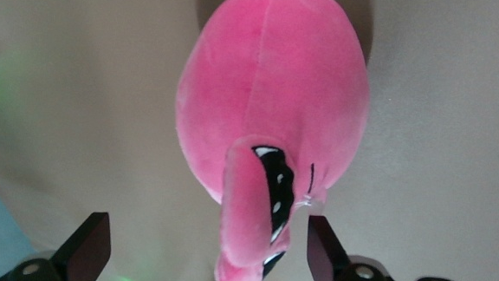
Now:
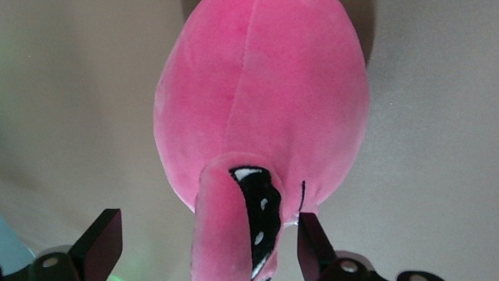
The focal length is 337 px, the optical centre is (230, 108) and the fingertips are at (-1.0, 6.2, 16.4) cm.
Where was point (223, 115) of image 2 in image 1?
[241, 106]
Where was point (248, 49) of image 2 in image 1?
[262, 48]
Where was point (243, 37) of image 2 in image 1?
[258, 38]
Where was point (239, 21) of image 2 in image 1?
[254, 24]
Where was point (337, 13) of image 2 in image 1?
[339, 17]
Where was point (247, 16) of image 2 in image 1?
[260, 20]
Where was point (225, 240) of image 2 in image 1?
[250, 203]
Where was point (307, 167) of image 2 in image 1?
[315, 151]
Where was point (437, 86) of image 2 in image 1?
[430, 82]
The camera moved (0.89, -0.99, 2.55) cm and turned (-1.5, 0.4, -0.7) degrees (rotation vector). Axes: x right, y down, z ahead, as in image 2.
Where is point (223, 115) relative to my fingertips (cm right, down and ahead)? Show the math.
In image 1: (241, 106)
Lens distortion: small
Corrected for the turn = (241, 106) rotated by (1.5, -0.4, 0.7) degrees = (239, 97)
Parallax in y = 97 - 115 = -18 px
Pixels from centre = 97 - 108 = -11 px
Depth = (focal length * move down - pixels from centre * move ahead) / parallax = (337 * (-0.99) - (-11) * 2.55) / (-18) = (-333.63 - (-28.05)) / (-18) = -305.58 / (-18) = 17.0 cm
Right of the camera = (x - centre x) * depth / focal length = (223 - 230) * 17.0 / 337 = -0.4 cm
Down from the camera = (y - centre y) * depth / focal length = (115 - 108) * 17.0 / 337 = 0.4 cm
Offset = (right, down, depth) - fingertips = (-0.4, 0.4, 17.0) - (-1.0, 6.2, 16.4) = (0.6, -5.8, 0.6) cm
Would the fingertips close on that exact spot? no
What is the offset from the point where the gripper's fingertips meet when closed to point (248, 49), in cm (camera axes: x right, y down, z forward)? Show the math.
In image 1: (262, 48)
Lens distortion: small
Corrected for the turn = (262, 48) rotated by (1.5, -0.4, 0.7) degrees = (261, 39)
Parallax in x = 261 - 248 = 13 px
Pixels from centre = 261 - 230 = 31 px
Depth = (focal length * move right - pixels from centre * move ahead) / parallax = (337 * 0.89 - 31 * 2.55) / 13 = (299.93 - 79.05) / 13 = 220.88 / 13 = 17.0 cm
Right of the camera = (x - centre x) * depth / focal length = (248 - 230) * 17.0 / 337 = 0.9 cm
Down from the camera = (y - centre y) * depth / focal length = (49 - 108) * 17.0 / 337 = -3.0 cm
Offset = (right, down, depth) - fingertips = (0.9, -3.0, 17.0) - (-1.0, 6.2, 16.4) = (1.9, -9.2, 0.6) cm
Would the fingertips close on that exact spot? no
